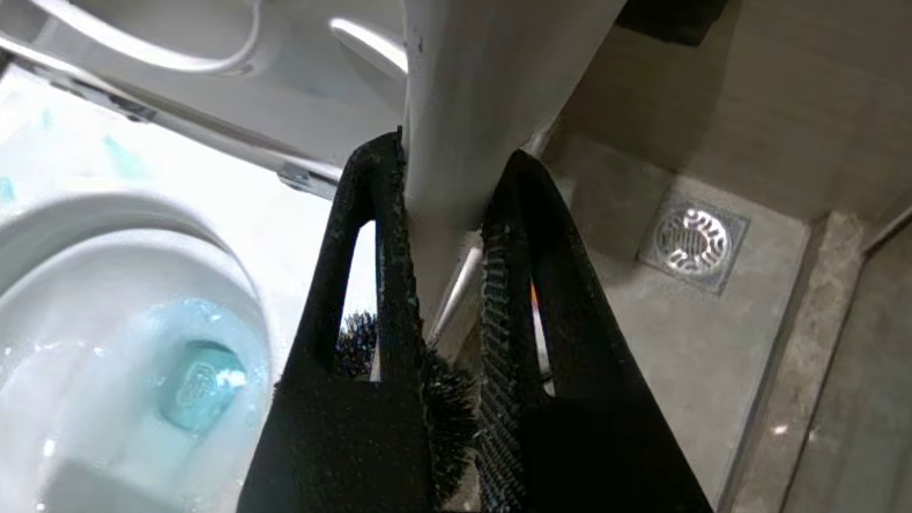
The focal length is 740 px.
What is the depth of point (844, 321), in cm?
75.5
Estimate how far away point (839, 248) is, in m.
0.79
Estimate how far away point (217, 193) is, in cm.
51.8
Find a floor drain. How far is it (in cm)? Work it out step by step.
Location: (696, 231)
Opposite edges: (654, 224), (734, 257)
Span in the image = sqrt((734 - 654)^2 + (257 - 224)^2) = 87 px
True span ≈ 9.6 cm
Distance from the camera = focal length * true span / span in the image = 740 * 9.6 / 87 = 81.7 cm
